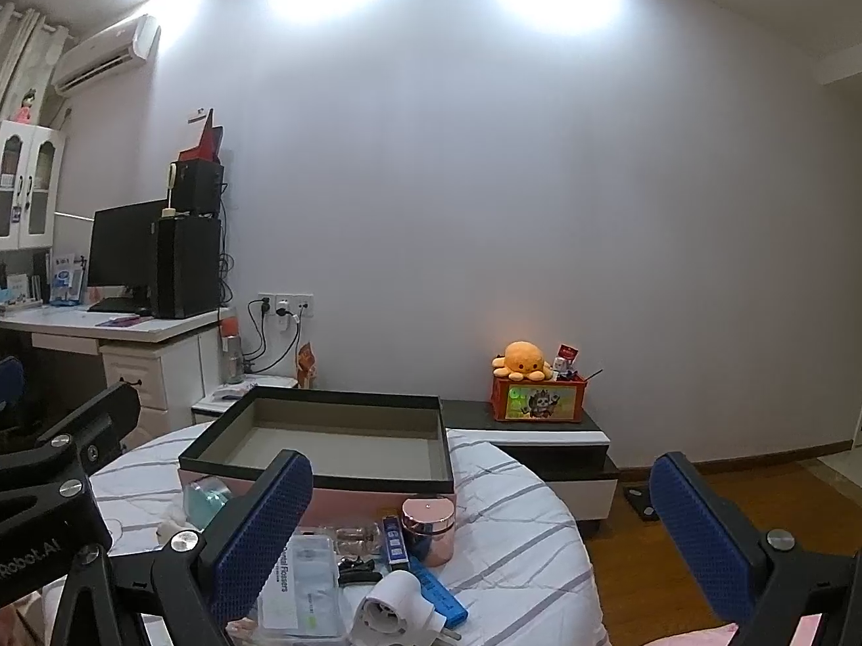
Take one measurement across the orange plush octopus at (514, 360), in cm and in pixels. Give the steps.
Actual span ≈ 19.3 cm
Endpoints: (493, 360), (545, 361)
Span in the image = √((545 − 493)² + (361 − 360)²) = 52 px
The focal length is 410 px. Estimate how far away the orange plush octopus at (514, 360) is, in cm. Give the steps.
Distance = focal length × actual span / span in the image = 410 × 19.3 / 52 = 152.2 cm
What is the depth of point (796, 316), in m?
1.728
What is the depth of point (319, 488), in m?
0.335
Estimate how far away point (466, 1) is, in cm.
130.7
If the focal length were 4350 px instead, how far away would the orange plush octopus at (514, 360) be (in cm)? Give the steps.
Distance = focal length × actual span / span in the image = 4350 × 19.3 / 52 = 1614.5 cm
